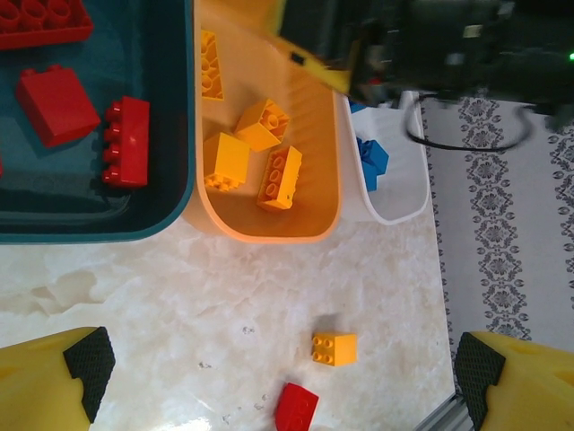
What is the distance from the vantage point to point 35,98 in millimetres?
217

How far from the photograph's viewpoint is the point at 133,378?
268 millimetres

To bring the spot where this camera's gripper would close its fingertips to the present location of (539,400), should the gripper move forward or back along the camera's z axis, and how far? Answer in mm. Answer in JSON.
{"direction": "back", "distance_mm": 29}

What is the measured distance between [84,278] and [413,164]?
0.432 metres

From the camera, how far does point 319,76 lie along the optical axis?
0.300 metres

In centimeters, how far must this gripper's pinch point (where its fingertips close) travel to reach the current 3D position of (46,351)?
5.5

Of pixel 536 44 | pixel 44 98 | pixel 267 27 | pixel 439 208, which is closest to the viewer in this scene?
pixel 536 44

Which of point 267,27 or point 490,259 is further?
point 490,259

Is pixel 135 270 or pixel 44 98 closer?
pixel 44 98

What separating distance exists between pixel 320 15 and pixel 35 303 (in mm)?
259

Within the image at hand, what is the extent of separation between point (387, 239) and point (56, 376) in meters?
0.500

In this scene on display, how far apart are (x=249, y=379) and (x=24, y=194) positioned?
246 mm

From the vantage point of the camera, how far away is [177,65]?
0.265m

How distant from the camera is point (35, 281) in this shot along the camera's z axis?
234 millimetres

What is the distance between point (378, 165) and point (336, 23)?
284 millimetres

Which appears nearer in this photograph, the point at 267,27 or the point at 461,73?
the point at 461,73

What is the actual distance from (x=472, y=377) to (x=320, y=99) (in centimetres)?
33.5

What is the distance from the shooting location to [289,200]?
0.353 meters

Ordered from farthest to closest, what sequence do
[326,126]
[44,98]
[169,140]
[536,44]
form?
[326,126]
[169,140]
[44,98]
[536,44]

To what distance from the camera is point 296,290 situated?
39.3 cm

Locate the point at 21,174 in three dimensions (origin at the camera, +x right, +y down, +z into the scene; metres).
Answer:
(-0.173, -0.029, 0.233)

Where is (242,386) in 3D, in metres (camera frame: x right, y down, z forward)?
(-0.036, 0.159, 0.332)

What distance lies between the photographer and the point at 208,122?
1.098ft

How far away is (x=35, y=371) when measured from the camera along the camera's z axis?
0.220 feet

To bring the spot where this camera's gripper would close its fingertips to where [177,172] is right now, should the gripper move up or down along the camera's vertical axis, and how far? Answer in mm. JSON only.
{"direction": "up", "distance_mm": 67}

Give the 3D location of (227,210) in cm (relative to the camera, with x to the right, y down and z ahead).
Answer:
(-5.1, -0.8, 33.9)

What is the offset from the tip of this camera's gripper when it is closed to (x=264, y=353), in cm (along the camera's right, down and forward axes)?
(-1.8, 10.1, 25.9)
